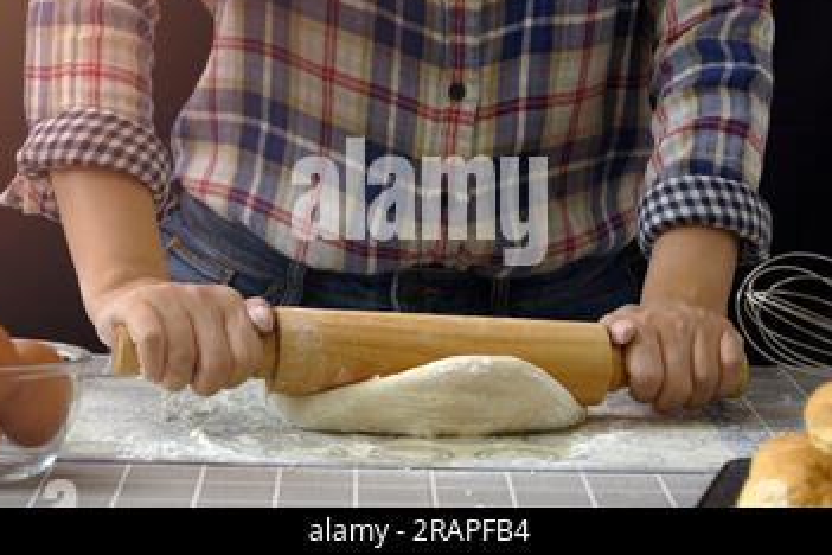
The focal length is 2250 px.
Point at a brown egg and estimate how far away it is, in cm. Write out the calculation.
Position in the image: (36, 399)
Edge pixels: (29, 447), (43, 345)
Span in the image = √((43 - 29)² + (447 - 345)²) = 103 px
True span ≈ 5.9 cm
Depth = focal length × true span / span in the image = 2250 × 5.9 / 103 = 128.9 cm
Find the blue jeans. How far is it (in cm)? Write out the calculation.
Position in the image: (389, 290)
Edge pixels: (167, 252), (636, 300)
Span in the image = √((636 - 167)² + (300 - 252)²) = 471 px
True span ≈ 36.2 cm
Depth = focal length × true span / span in the image = 2250 × 36.2 / 471 = 172.9 cm
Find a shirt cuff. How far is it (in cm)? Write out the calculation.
Position in the image: (84, 152)
Edge pixels: (17, 169), (162, 145)
Span in the image = √((162 - 17)² + (169 - 145)²) = 147 px
True span ≈ 10.2 cm
Depth = focal length × true span / span in the image = 2250 × 10.2 / 147 = 156.1 cm
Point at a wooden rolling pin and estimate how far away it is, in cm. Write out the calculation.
Position in the image: (420, 342)
Edge pixels: (117, 347), (743, 385)
Span in the image = √((743 - 117)² + (385 - 347)²) = 627 px
True span ≈ 40.5 cm
Depth = focal length × true span / span in the image = 2250 × 40.5 / 627 = 145.3 cm
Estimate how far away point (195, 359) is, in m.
1.41
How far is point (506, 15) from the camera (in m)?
1.73
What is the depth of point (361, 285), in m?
1.71
